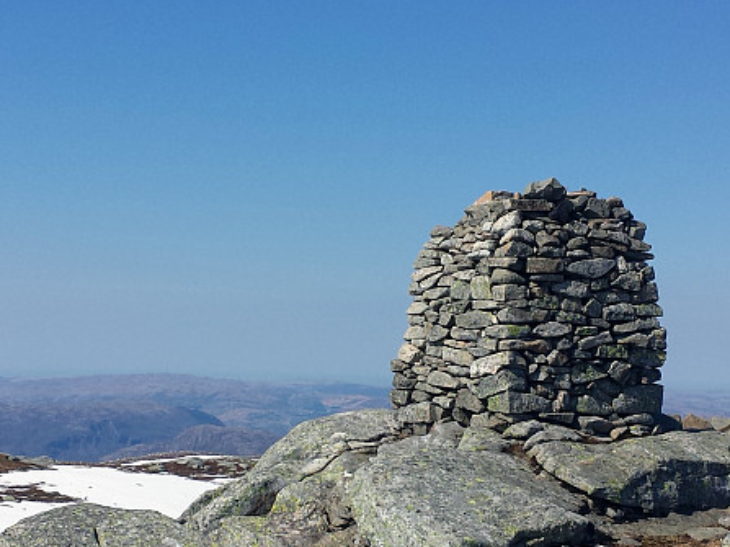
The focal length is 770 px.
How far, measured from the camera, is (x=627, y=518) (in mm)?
17276

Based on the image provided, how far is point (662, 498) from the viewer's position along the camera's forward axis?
17642 mm

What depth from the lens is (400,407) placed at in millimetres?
24238

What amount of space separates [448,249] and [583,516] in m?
9.66

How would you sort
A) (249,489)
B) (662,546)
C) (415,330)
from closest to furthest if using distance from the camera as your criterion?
(662,546)
(249,489)
(415,330)

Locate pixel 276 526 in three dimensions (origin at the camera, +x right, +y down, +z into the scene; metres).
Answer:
(-2.10, 6.09, 18.02)

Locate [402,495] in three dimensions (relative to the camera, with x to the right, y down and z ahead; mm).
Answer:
(801, 4741, 16031)

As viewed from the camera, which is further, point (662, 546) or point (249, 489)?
point (249, 489)

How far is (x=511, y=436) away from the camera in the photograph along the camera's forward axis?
1986 cm

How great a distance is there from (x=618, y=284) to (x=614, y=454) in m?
5.01

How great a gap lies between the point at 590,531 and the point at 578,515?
39 cm

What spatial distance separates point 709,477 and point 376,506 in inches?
328

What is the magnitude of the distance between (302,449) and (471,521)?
7.36 metres

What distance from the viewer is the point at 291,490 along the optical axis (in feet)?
62.7

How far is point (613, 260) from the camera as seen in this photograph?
21.3 m

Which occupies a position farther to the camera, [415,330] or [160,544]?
[415,330]

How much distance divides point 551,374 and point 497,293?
2611 mm

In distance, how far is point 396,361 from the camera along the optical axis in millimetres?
24869

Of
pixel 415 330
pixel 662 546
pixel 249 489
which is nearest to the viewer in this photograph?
pixel 662 546

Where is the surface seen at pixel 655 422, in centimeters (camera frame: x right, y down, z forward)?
(810, 420, 2133)

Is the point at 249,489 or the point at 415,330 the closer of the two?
the point at 249,489

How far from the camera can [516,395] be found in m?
20.1

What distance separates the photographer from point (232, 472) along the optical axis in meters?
69.7
